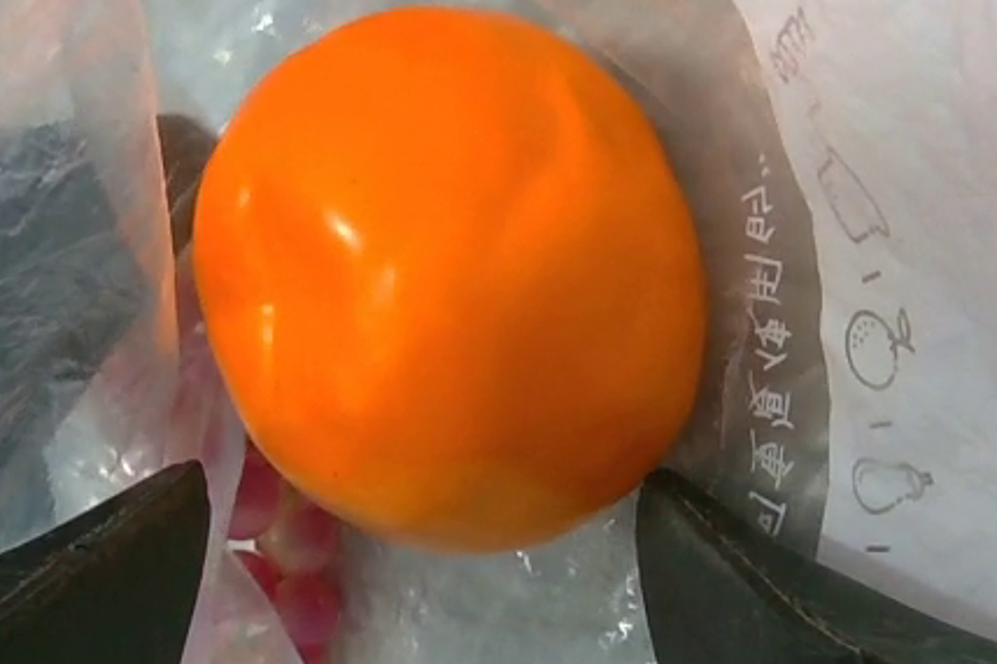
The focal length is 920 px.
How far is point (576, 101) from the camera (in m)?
0.12
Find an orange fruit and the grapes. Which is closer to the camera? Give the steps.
Orange fruit: pixel (450, 273), depth ≈ 11.4 cm
Grapes: pixel (276, 592), depth ≈ 22.1 cm
Compare the depths: 11.4 < 22.1
Closer to the camera: orange fruit
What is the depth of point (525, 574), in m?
0.18
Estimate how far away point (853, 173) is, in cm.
12.0
